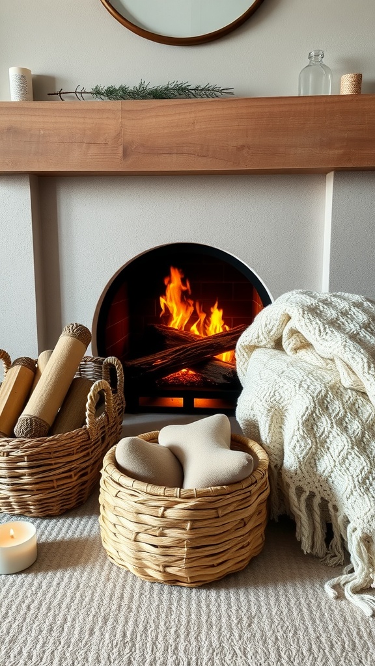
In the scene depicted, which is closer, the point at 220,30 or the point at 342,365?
the point at 342,365

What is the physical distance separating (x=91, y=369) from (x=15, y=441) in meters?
0.58

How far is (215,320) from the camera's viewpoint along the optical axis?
2246mm

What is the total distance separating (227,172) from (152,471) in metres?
1.13

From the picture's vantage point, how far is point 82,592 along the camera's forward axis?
110cm

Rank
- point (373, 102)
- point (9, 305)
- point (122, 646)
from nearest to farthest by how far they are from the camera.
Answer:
point (122, 646) → point (373, 102) → point (9, 305)

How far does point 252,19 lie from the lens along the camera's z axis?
6.05ft

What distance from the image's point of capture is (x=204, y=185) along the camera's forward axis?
1.94m

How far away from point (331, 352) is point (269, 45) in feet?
3.97

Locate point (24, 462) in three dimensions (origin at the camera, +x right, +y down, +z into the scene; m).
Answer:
(-0.38, 0.30, 1.27)

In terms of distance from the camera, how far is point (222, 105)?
1750 mm

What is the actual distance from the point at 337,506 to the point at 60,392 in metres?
0.76

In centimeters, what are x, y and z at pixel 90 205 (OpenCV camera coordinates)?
(-36, -47, 199)

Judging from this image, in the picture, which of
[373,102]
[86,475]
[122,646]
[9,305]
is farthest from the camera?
[9,305]

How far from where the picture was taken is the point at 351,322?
4.25 ft

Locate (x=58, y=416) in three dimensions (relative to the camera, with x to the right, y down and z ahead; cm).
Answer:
(-35, 23, 148)

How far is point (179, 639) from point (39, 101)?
164cm

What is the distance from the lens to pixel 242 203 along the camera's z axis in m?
1.94

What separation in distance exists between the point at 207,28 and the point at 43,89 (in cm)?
61

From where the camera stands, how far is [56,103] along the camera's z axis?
1786mm

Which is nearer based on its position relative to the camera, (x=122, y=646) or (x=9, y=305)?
(x=122, y=646)

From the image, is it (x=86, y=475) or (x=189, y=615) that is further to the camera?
(x=86, y=475)

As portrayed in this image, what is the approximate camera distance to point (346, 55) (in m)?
1.83
